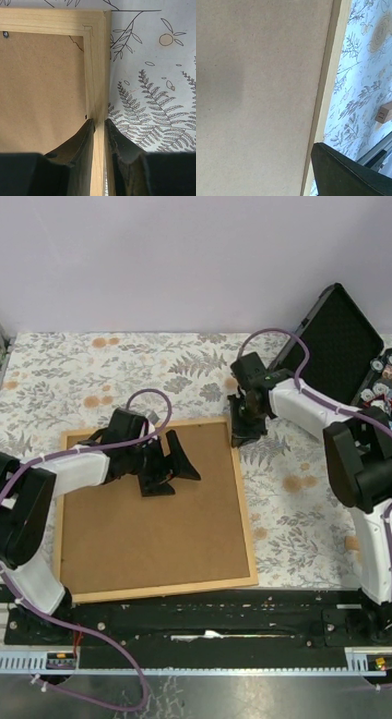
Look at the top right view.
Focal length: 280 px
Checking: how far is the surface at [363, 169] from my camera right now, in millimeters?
Approximately 107 millimeters.
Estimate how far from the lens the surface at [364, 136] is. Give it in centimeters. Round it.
Roughly 47 centimeters.
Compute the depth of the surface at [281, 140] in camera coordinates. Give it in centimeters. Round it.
That's 23 centimeters.
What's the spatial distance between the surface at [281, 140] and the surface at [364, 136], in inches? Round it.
Best guess: 10 inches.
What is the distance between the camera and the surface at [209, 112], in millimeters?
154 millimeters.
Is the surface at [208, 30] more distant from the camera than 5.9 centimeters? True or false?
true
